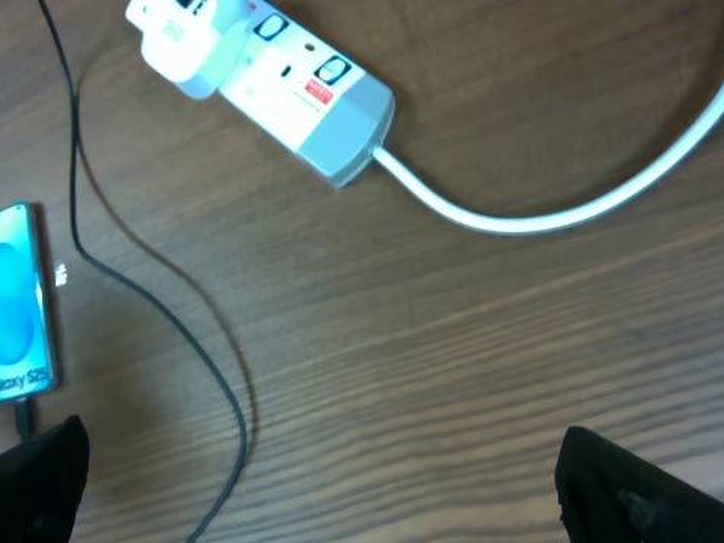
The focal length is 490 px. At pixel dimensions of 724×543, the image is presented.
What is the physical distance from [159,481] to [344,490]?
127 millimetres

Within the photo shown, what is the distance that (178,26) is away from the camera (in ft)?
0.919

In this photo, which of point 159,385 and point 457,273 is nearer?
point 457,273

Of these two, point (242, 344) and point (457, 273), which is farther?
point (242, 344)

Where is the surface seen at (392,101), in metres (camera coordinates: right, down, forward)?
(0.018, -0.102, 0.296)

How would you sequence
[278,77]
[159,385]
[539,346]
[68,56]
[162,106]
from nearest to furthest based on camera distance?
[539,346] → [278,77] → [159,385] → [162,106] → [68,56]

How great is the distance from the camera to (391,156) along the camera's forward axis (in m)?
0.294

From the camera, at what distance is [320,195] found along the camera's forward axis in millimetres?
312

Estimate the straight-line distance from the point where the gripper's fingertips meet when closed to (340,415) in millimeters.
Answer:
207

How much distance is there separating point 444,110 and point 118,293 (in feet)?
0.828

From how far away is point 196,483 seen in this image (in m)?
0.308

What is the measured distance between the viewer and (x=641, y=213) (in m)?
0.274

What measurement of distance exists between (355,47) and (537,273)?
0.183 metres

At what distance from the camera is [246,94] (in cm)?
30.3

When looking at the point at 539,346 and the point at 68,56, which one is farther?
the point at 68,56

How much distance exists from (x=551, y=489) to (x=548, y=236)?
0.137 metres

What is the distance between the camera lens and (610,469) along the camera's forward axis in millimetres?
82

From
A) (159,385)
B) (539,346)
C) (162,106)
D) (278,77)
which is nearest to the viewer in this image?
(539,346)

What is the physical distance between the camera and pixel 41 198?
359 mm

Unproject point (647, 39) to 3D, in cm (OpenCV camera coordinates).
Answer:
(15.9, -12.9, 28.4)

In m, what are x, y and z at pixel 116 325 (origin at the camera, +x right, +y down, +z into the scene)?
(-0.173, 0.038, 0.333)

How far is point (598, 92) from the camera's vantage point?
28.6 centimetres

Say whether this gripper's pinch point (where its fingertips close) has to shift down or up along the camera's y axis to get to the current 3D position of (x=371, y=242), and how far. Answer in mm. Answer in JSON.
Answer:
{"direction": "up", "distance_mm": 53}

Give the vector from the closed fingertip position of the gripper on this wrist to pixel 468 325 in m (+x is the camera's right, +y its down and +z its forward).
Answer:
(0.068, -0.004, 0.191)

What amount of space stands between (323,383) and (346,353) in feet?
0.077

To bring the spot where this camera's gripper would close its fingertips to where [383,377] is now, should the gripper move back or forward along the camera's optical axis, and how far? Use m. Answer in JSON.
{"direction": "forward", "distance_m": 0.197}

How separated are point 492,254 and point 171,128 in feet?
0.777
